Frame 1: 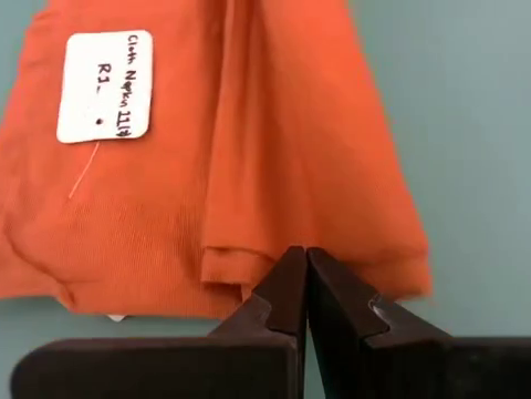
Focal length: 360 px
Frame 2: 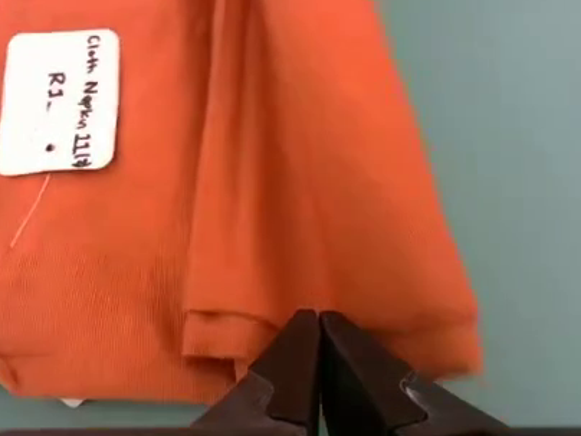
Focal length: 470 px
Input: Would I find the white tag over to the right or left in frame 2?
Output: left
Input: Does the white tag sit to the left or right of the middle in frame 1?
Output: left
